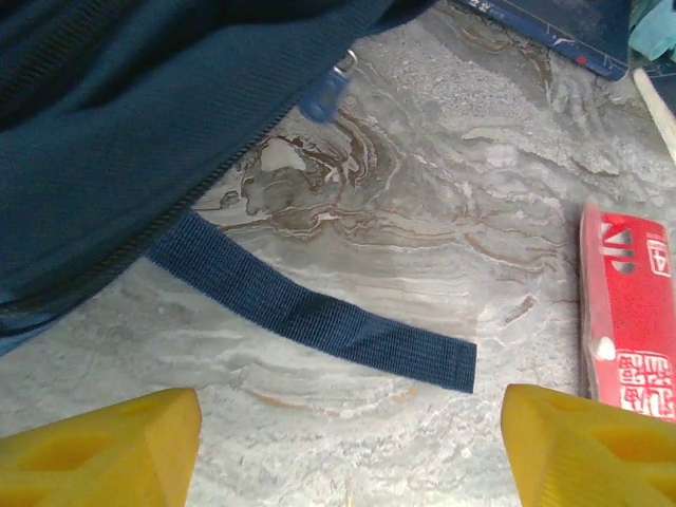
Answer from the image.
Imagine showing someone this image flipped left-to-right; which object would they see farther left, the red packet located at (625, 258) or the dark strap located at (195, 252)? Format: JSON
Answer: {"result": "the red packet"}
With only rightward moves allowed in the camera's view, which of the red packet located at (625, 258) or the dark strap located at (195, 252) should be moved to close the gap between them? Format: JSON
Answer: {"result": "the dark strap"}
